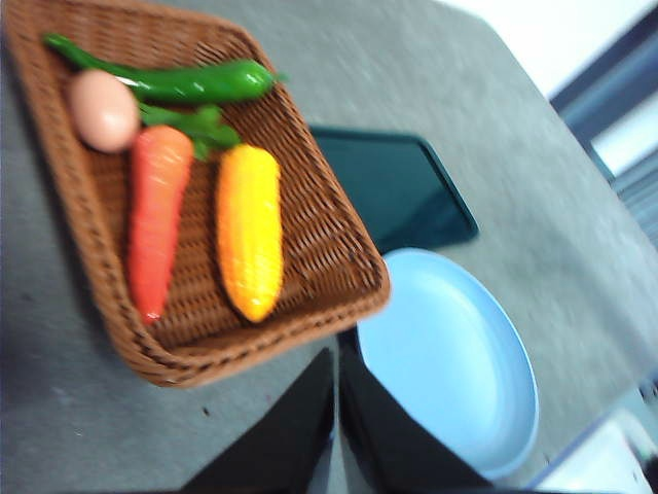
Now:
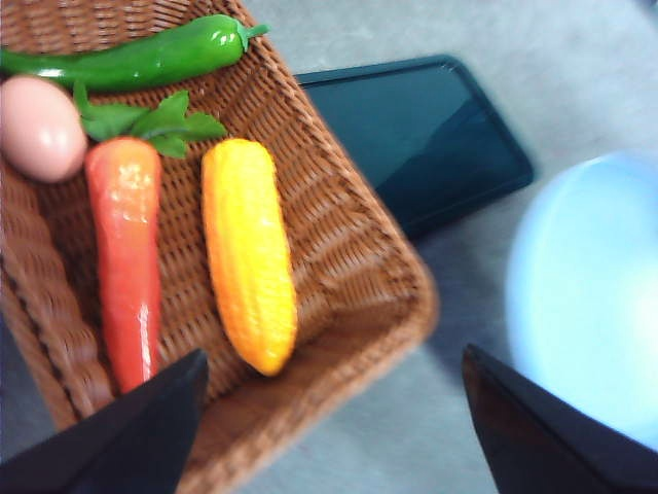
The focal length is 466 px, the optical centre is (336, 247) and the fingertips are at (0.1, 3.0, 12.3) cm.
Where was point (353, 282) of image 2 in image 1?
[328, 272]
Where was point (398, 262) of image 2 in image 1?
[368, 256]
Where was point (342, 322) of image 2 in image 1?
[317, 298]
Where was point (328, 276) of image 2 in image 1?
[308, 268]
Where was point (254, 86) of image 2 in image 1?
[269, 119]
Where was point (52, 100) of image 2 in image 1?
[119, 92]
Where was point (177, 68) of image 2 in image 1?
[212, 93]
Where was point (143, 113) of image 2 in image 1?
[182, 117]
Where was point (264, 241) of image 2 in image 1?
[265, 217]
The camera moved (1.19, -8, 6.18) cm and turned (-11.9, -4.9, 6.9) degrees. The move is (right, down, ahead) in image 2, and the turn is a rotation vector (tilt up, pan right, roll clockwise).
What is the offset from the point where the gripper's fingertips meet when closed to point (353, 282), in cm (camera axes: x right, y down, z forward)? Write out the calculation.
Same point in image 1: (328, 272)
Lens distortion: small
Corrected for the turn = (328, 272) rotated by (11.9, 4.9, -6.9) degrees = (365, 173)
Disparity in y = 173 - 282 = -109 px
Pixels from centre = 173 - 247 = -74 px
Depth = (focal length * move down - pixels from centre * move ahead) / disparity = (466 * (-8) - (-74) * 6.18) / (-109) = (-3728 - (-457.32)) / (-109) = -3270.68 / (-109) = 30.0 cm
Right of the camera = (x - centre x) * depth / focal length = (353 - 336) * 30.0 / 466 = 1.1 cm
Down from the camera = (y - centre y) * depth / focal length = (282 - 247) * 30.0 / 466 = 2.3 cm
From the fingertips = (right, down, depth) - fingertips = (1.1, 2.3, 30.0) - (0.1, 3.0, 12.3) = (1.0, -0.7, 17.7) cm
Would the fingertips close on that exact spot? no
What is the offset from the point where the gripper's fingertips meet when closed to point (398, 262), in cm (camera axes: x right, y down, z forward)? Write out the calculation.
Same point in image 1: (368, 256)
Lens distortion: small
Corrected for the turn = (368, 256) rotated by (11.9, 4.9, -6.9) degrees = (404, 151)
Disparity in y = 151 - 262 = -111 px
Pixels from centre = 151 - 247 = -96 px
Depth = (focal length * move down - pixels from centre * move ahead) / disparity = (466 * (-8) - (-96) * 6.18) / (-111) = (-3728 - (-593.28)) / (-111) = -3134.72 / (-111) = 28.2 cm
Right of the camera = (x - centre x) * depth / focal length = (398 - 336) * 28.2 / 466 = 3.8 cm
Down from the camera = (y - centre y) * depth / focal length = (262 - 247) * 28.2 / 466 = 0.9 cm
From the fingertips = (right, down, depth) - fingertips = (3.8, 0.9, 28.2) - (0.1, 3.0, 12.3) = (3.7, -2.1, 15.9) cm
Would the fingertips close on that exact spot? no
